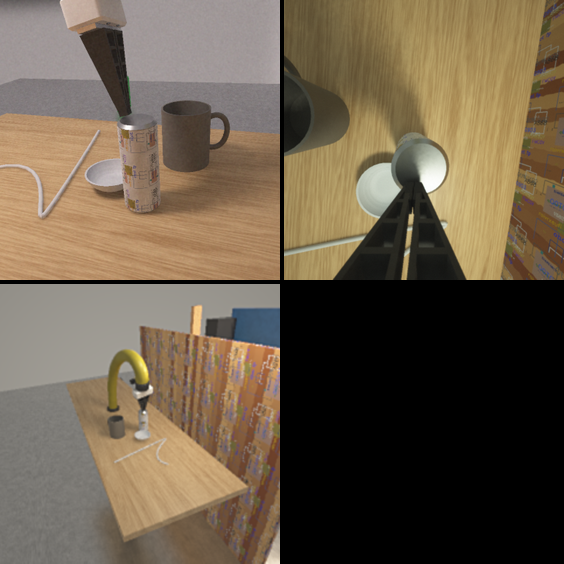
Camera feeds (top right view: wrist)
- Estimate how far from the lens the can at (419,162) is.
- ~5.8 in
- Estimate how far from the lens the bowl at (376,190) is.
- ~10.8 in
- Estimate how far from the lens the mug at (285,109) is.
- ~9.5 in
